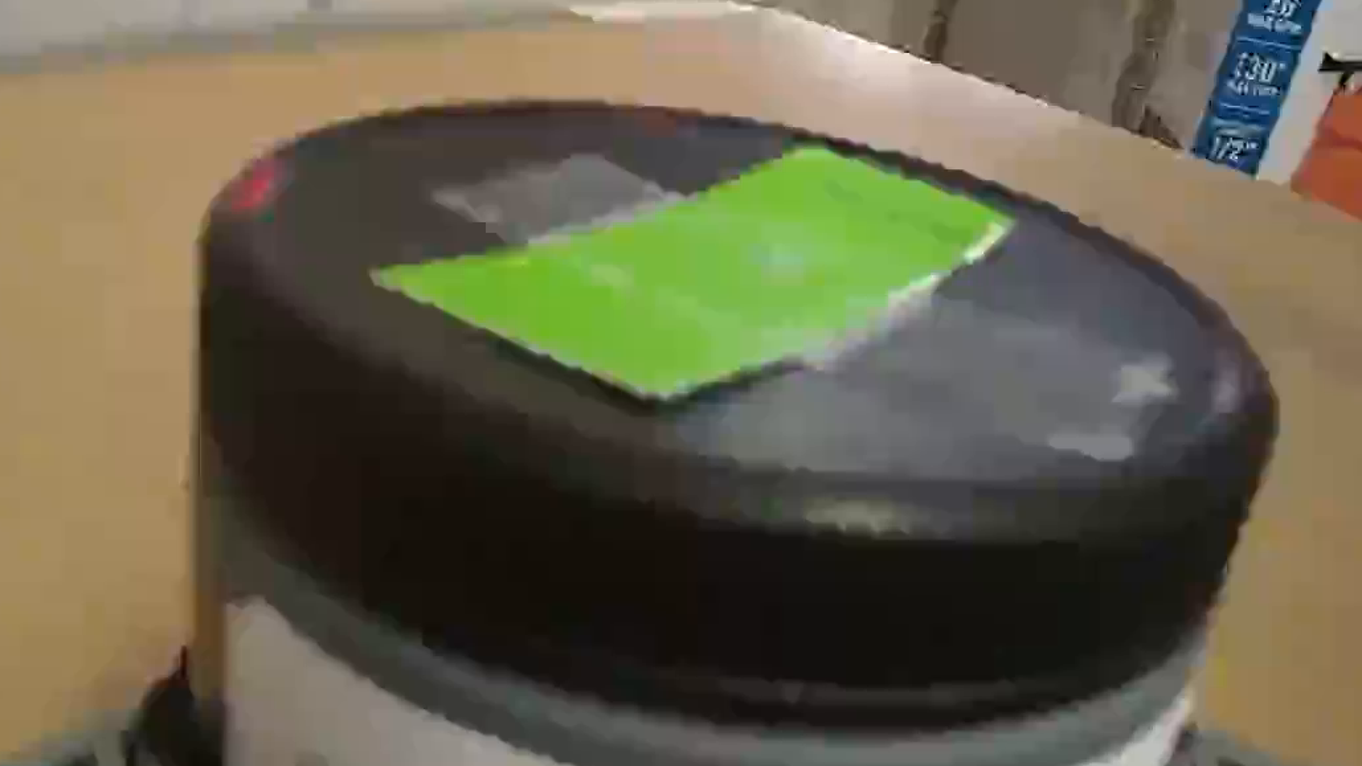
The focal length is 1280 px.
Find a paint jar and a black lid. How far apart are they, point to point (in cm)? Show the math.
Paint jar: at (694, 757), depth ~ 6.6 cm
Black lid: at (964, 520), depth ~ 6.3 cm
Gap across the image ~ 1.8 cm
Depth gap = 6.6 - 6.3 = 0.3 cm
Straight-line distance = sqrt(gap across the image**2 + depth gap**2) = sqrt(1.8**2 + 0.3**2) = 1.8 cm
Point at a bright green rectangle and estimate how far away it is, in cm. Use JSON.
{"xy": [776, 265], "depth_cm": 8.4}
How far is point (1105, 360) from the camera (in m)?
0.080
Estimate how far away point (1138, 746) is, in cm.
7.8
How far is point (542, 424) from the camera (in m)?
0.063
